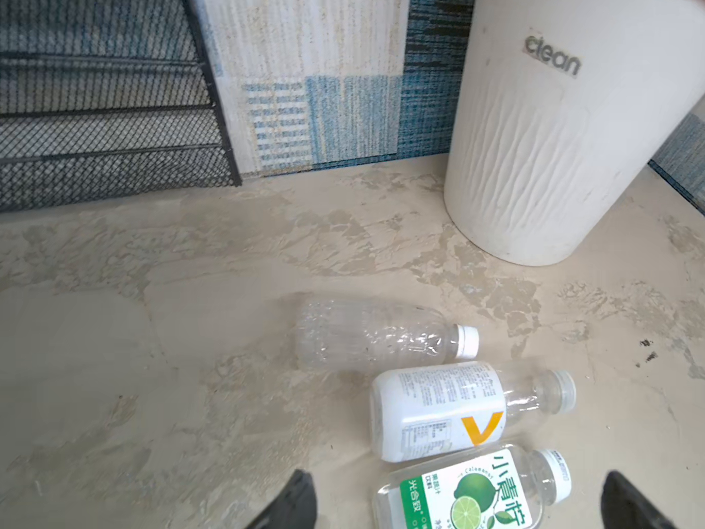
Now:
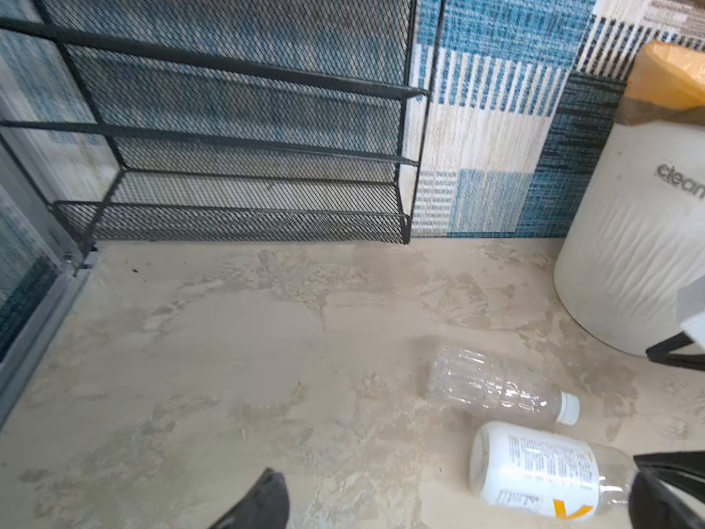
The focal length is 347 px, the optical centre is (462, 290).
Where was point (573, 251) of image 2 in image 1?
[457, 162]
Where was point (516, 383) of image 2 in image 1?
[403, 325]
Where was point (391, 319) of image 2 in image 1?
[246, 284]
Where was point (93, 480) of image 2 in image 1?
out of view
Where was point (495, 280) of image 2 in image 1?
[377, 213]
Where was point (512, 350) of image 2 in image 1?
[405, 289]
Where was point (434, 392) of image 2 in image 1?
[307, 358]
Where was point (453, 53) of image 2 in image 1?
out of view
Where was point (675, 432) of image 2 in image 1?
[577, 334]
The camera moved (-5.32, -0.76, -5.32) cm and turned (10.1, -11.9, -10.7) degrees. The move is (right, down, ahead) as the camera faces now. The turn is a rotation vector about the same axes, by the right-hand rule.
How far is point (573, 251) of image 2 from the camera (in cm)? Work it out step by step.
Match in image 1: (457, 162)
Lens distortion: small, but non-square pixels can throw off triangulation
Depth by eye ~ 49.0 cm
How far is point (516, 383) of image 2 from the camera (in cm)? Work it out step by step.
Match in image 1: (403, 325)
Lens distortion: small
With the camera's turn undone = (403, 325) rotated by (-10.1, 11.9, 10.7) degrees = (463, 382)
Disparity in x = 463 - 516 = -53 px
Pixels from centre = 463 - 462 = 1 px
Depth = (focal length * move right - pixels from centre * move ahead) / disparity = (347 * (-5.32) - 1 * (-5.32)) / (-53) = (-1846.04 - (-5.32)) / (-53) = -1840.72 / (-53) = 34.7 cm
